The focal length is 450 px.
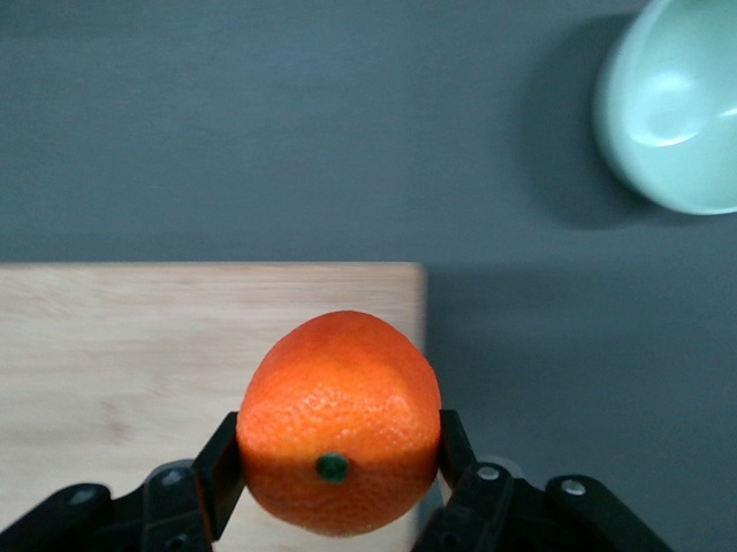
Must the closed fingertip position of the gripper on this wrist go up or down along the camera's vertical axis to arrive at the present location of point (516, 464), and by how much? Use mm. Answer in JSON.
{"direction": "down", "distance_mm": 82}

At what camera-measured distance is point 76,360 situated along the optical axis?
29.7cm

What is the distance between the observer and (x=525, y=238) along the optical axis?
30.8 centimetres

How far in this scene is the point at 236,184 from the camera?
0.287 meters

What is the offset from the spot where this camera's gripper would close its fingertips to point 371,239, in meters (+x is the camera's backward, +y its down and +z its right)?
(-0.137, -0.090, 0.010)

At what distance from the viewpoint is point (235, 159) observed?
0.931 ft

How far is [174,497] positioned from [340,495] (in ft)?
0.150

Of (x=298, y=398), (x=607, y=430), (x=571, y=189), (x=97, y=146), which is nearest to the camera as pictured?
(x=298, y=398)

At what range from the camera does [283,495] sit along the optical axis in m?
0.130

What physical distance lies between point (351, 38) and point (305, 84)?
0.039 m

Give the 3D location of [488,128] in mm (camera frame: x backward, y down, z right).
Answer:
(-290, -100, 76)

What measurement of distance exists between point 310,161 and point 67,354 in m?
0.207

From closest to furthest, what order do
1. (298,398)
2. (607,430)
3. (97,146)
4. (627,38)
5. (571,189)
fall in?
(298,398)
(627,38)
(97,146)
(571,189)
(607,430)

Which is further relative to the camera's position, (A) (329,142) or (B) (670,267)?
(B) (670,267)

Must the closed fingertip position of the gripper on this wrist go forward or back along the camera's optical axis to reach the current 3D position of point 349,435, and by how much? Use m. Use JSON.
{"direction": "back", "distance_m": 0.040}

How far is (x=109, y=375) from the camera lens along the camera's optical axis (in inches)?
11.83

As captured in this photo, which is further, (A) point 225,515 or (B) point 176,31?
(B) point 176,31

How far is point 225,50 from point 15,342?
0.233 metres

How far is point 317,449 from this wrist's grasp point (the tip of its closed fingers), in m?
0.043

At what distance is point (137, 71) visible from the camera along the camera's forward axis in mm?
268

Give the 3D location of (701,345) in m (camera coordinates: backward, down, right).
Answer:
(-0.336, 0.049, 0.251)

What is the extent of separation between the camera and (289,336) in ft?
0.505

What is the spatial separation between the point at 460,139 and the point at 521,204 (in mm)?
61

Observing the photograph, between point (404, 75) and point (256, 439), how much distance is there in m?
0.237

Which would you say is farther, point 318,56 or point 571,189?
point 571,189

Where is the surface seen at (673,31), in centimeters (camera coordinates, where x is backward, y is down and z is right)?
(-27.1, -15.3, 18.5)

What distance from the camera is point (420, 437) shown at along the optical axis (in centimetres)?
13.1
